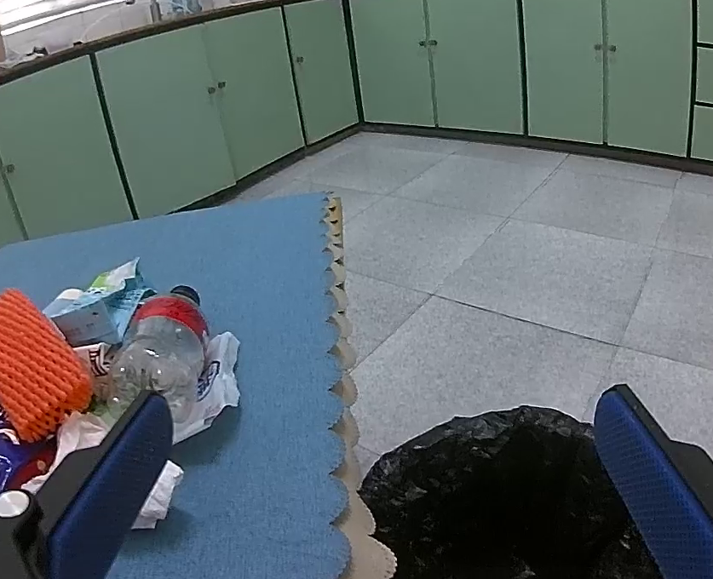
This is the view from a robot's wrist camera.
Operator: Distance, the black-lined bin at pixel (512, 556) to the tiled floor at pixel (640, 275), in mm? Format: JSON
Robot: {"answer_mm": 940}
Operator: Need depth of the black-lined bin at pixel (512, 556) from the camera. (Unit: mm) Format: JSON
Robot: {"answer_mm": 615}
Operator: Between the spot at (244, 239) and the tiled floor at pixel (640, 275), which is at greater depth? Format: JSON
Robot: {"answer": "tiled floor at pixel (640, 275)"}
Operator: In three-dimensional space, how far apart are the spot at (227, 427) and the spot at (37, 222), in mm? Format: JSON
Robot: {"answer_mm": 1618}
